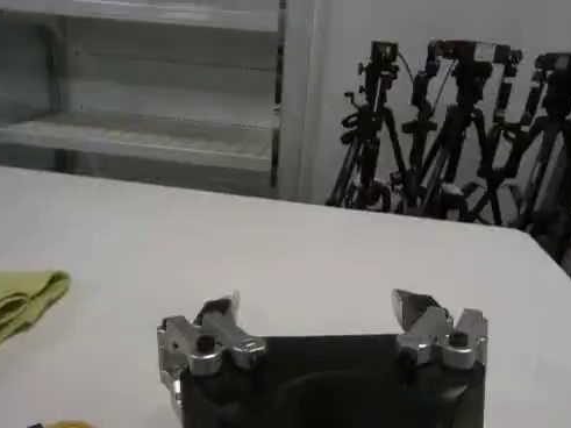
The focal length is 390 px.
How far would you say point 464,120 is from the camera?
3.618 feet

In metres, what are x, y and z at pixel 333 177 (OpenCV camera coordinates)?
(0.199, -0.150, 1.585)

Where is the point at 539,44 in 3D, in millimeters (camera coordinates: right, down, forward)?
(928, -619, 1348)

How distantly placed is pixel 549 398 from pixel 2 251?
1.840ft

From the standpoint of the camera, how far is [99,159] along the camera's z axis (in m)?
1.583

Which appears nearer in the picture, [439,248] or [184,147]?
[439,248]

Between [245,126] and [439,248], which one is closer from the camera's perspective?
[439,248]

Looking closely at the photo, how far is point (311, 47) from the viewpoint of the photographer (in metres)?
1.410

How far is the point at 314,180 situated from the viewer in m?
1.609

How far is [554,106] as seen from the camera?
105.7cm

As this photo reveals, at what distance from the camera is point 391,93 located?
1475mm

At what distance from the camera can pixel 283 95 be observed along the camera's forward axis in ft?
3.022

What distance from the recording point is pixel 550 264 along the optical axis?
19.16 inches

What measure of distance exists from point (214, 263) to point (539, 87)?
4.081 feet

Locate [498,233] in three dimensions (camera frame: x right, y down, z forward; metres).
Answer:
(0.329, 0.029, 0.572)

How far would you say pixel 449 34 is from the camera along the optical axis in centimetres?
138.2

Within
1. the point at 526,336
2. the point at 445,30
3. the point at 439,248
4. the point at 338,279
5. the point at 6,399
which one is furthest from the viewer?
the point at 445,30

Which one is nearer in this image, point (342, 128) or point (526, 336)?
point (526, 336)

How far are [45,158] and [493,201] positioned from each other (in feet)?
5.395

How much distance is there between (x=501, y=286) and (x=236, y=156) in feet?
2.619

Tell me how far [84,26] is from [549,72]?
1.575 meters

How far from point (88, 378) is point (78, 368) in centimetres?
1.5

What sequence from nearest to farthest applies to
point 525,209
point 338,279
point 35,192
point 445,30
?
point 338,279 → point 35,192 → point 525,209 → point 445,30
